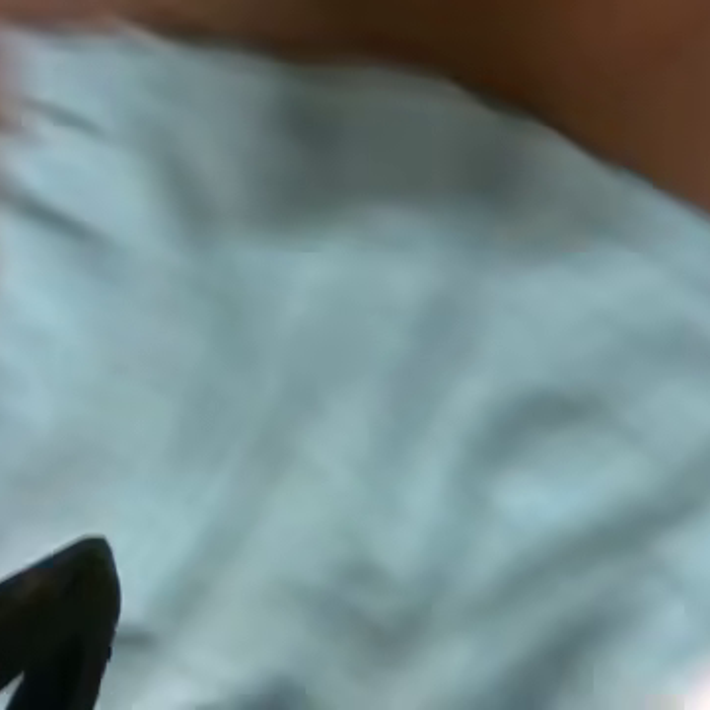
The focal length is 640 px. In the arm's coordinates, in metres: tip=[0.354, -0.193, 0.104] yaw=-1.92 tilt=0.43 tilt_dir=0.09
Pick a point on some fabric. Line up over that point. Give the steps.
Fabric: pixel (428, 397)
Going straight down, the gripper lands at: (496, 447)
Gap right in the picture ≈ -0.022 m
Gap up in the picture ≈ 0.016 m
Picture right, in the arm's axes = (cos(yaw), sin(yaw)) = (cos(-1.92), sin(-1.92)) = (-0.342, -0.940)
Picture up, in the arm's axes = (-sin(yaw), cos(yaw)) = (0.940, -0.342)
Move = gap right × picture right + gap up × picture up = -0.022 × (-0.342, -0.940) + 0.016 × (0.940, -0.342) = (0.023, 0.015) m
Target = tip + move = (0.354, -0.193) + (0.023, 0.015) = (0.377, -0.178) m
Distance to move = √(0.023² + 0.015²) = 0.027 m
Already lined up (within 0.02 m)? 0.027 ≥ 0.02, so no
